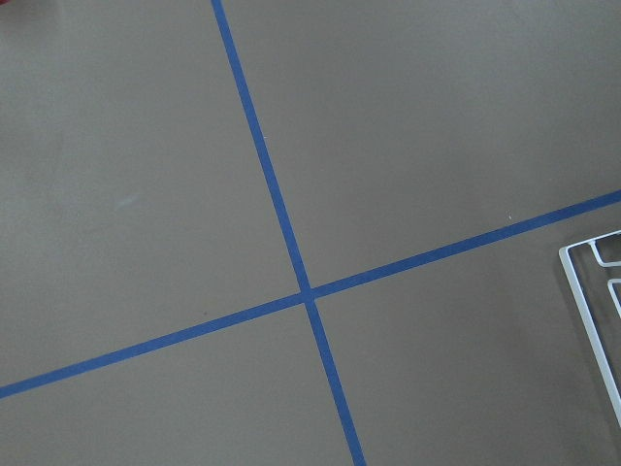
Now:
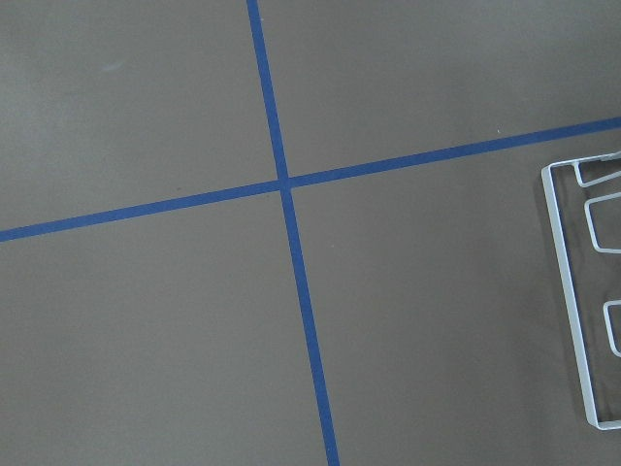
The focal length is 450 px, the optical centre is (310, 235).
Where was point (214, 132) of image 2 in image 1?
[233, 253]
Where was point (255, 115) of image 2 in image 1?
[270, 231]
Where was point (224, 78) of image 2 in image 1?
[236, 198]
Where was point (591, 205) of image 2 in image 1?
[614, 284]
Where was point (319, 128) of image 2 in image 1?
[334, 236]
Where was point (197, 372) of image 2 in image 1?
out of view
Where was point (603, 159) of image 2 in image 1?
[618, 234]
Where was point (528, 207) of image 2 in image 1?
[551, 290]
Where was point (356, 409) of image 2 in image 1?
out of view
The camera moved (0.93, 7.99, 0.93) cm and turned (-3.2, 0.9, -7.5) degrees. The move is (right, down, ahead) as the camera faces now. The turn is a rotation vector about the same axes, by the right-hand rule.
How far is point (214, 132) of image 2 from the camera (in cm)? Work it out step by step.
Match in image 1: (233, 253)
Lens distortion: small
Without the rotation = (233, 253) rotated by (3.2, -0.9, 7.5) degrees = (226, 217)
Parallax in y = 217 − 132 = 85 px
Pixels from centre = 217 − 235 = -18 px
Depth = (focal length × move down − pixels from centre × move ahead) / parallax = (450 × 7.99 − (-18) × 0.93) / 85 = (3595.5 − (-16.74)) / 85 = 3612.24 / 85 = 42.5 cm
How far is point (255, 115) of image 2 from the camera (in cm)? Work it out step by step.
Match in image 1: (270, 231)
Lens distortion: small
Without the rotation = (270, 231) rotated by (3.2, -0.9, 7.5) degrees = (265, 200)
Parallax in y = 200 − 115 = 85 px
Pixels from centre = 200 − 235 = -35 px
Depth = (focal length × move down − pixels from centre × move ahead) / parallax = (450 × 7.99 − (-35) × 0.93) / 85 = (3595.5 − (-32.55)) / 85 = 3628.05 / 85 = 42.7 cm
